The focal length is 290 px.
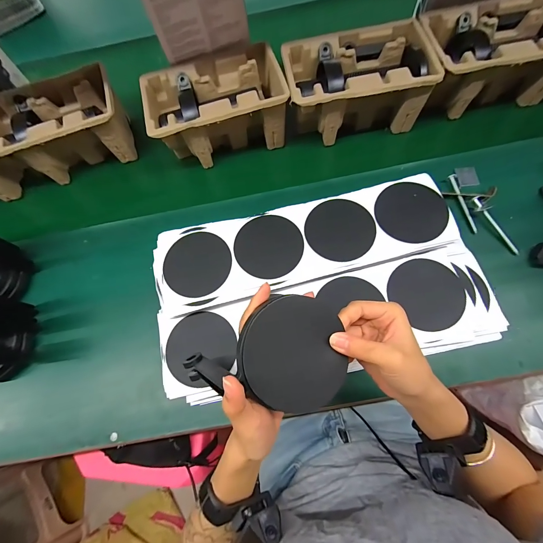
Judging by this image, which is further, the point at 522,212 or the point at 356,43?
the point at 356,43

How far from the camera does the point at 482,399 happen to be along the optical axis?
0.731 metres

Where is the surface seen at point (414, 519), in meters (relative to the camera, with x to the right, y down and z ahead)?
(0.120, 0.209, 0.242)

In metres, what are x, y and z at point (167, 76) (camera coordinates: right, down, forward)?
(-0.172, -0.324, 0.476)

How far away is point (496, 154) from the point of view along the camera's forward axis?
1.490 feet

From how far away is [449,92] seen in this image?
0.471m

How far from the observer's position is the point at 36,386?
419 millimetres

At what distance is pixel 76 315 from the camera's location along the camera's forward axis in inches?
17.87

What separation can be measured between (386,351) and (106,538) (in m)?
1.117

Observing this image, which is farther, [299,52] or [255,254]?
[299,52]

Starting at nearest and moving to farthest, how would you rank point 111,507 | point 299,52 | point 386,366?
point 386,366 < point 299,52 < point 111,507

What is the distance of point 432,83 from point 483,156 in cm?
14.1

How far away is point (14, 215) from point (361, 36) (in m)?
0.704

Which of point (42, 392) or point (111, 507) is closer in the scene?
point (42, 392)

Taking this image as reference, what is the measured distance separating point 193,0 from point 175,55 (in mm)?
81

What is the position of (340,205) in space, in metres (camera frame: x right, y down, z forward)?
(0.099, -0.095, 0.412)

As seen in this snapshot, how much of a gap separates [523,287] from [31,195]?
85.3 centimetres

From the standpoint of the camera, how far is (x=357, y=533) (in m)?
0.256

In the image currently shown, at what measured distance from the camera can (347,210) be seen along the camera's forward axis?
0.406 metres

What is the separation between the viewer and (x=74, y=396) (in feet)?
1.356

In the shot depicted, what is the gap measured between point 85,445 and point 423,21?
813 mm

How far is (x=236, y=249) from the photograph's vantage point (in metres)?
0.396

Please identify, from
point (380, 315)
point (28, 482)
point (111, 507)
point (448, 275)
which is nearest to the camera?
point (380, 315)
